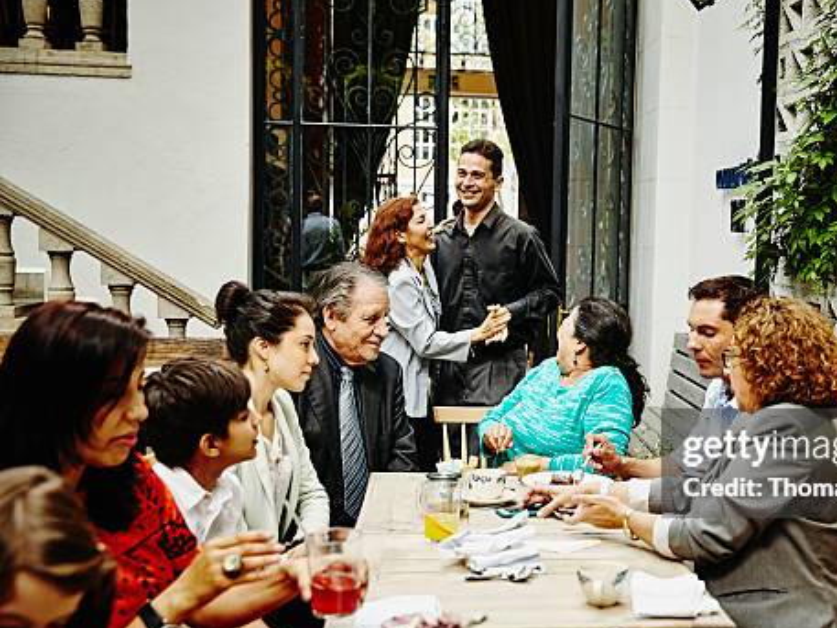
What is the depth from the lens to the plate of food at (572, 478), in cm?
287.7
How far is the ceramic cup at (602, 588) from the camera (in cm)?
204.5
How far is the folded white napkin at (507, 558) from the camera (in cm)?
224.8
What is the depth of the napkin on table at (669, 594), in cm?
203.5
